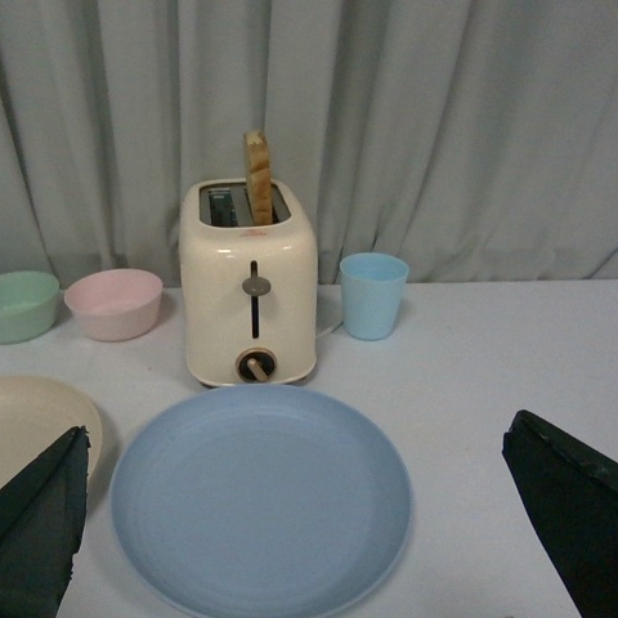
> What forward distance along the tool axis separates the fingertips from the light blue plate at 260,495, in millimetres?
Estimated 199 mm.
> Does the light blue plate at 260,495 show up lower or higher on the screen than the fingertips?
In the picture, the light blue plate at 260,495 appears lower than the fingertips.
